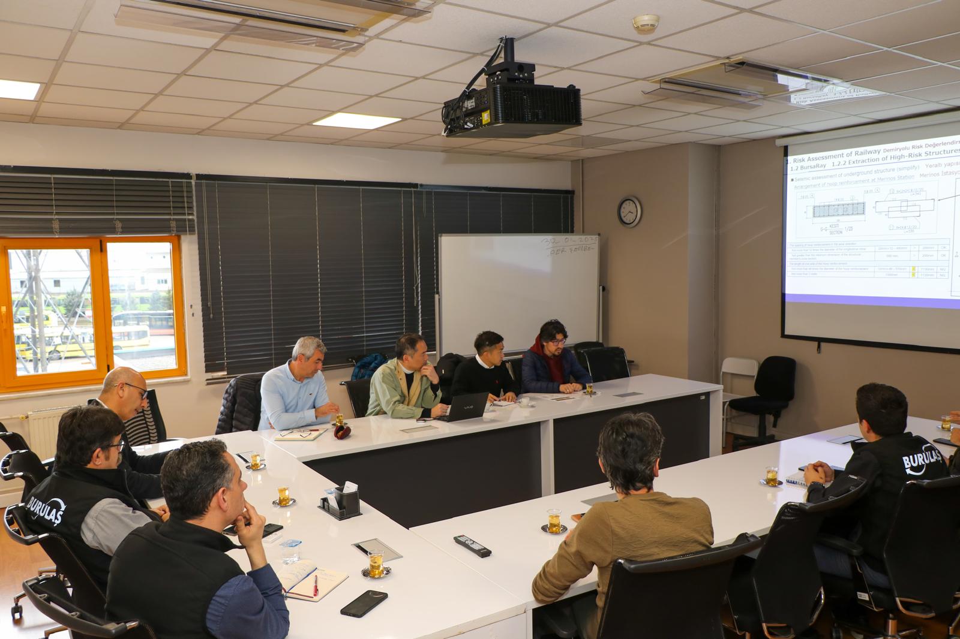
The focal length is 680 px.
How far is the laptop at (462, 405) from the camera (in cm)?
417.6
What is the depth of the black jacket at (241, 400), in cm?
435.9
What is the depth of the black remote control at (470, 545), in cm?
238.5
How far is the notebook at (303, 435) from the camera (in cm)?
385.4
